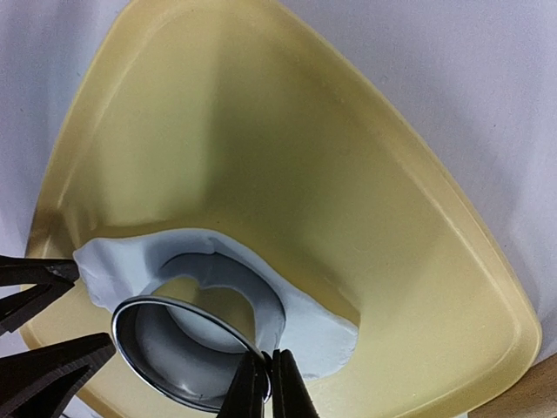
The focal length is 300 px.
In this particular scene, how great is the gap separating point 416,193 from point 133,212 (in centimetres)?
10.8

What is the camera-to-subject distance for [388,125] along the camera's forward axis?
84mm

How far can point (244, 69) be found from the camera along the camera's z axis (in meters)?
0.087

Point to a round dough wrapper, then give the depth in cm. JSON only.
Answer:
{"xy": [205, 330], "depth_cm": 11.9}

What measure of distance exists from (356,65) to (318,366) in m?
0.119

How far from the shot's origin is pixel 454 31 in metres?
0.069

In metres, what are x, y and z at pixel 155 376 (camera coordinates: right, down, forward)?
(-0.049, 0.069, 0.105)

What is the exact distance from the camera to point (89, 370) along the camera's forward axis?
0.102 m

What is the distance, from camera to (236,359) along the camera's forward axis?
11.9cm

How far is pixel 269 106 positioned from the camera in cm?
9.0

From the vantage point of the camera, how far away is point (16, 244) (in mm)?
155

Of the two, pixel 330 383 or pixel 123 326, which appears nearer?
pixel 123 326

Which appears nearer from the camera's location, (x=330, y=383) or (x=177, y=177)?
(x=177, y=177)

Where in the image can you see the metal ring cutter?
(165, 313)

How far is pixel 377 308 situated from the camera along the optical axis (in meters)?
0.107

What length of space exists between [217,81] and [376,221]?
7.0 cm

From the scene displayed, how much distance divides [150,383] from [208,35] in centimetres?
13.3

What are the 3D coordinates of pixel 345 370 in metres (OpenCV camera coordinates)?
(0.034, 0.074, 0.123)
